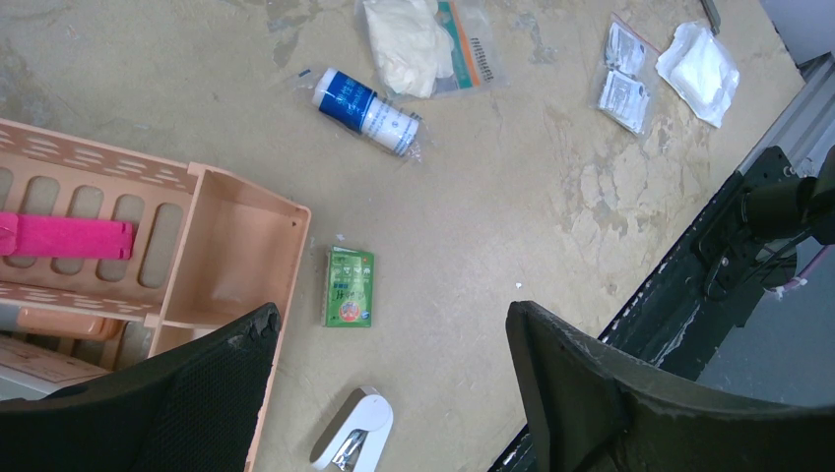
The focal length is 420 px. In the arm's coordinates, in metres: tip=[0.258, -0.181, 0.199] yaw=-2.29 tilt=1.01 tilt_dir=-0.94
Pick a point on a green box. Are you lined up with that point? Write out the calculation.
Green box: at (348, 285)
Where the gripper would land, going straight down: (336, 305)
Gap right in the picture ≈ 0.009 m
Gap up in the picture ≈ 0.014 m
Picture right, in the arm's axes = (cos(yaw), sin(yaw)) = (cos(-2.29), sin(-2.29)) = (-0.659, -0.752)
Picture up, in the arm's axes = (-sin(yaw), cos(yaw)) = (0.752, -0.659)
Move = gap right × picture right + gap up × picture up = 0.009 × (-0.659, -0.752) + 0.014 × (0.752, -0.659) = (0.005, -0.016) m
Target = tip + move = (0.258, -0.181) + (0.005, -0.016) = (0.263, -0.197) m
Length of the move = √(0.005² + (-0.016)²) = 0.017 m
Lined up (within 0.02 m)? 0.017 < 0.02, so yes
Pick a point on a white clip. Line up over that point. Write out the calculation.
White clip: at (354, 442)
Where the gripper would land, going straight down: (336, 305)
Gap right in the picture ≈ 0.016 m
Gap up in the picture ≈ -0.097 m
Picture right, in the arm's axes = (cos(yaw), sin(yaw)) = (cos(-2.29), sin(-2.29)) = (-0.659, -0.752)
Picture up, in the arm's axes = (-sin(yaw), cos(yaw)) = (0.752, -0.659)
Move = gap right × picture right + gap up × picture up = 0.016 × (-0.659, -0.752) + (-0.097) × (0.752, -0.659) = (-0.083, 0.052) m
Target = tip + move = (0.258, -0.181) + (-0.083, 0.052) = (0.175, -0.129) m
Length of the move = √((-0.083)² + 0.052²) = 0.098 m
Lined up before moving (within 0.02 m)? 0.098 ≥ 0.02, so no
